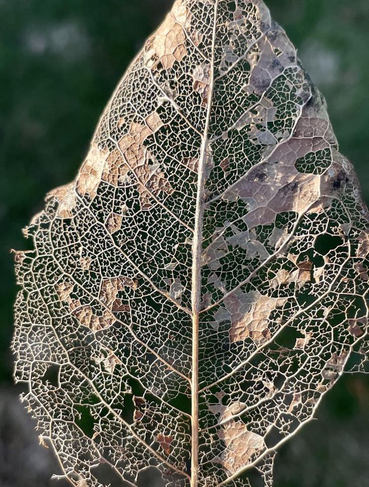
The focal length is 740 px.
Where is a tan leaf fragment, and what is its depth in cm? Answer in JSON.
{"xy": [235, 438], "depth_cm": 13.4}
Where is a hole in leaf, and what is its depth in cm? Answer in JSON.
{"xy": [85, 420], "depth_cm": 14.3}
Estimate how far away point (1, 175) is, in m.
0.172
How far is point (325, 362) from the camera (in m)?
0.132
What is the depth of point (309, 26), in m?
0.165
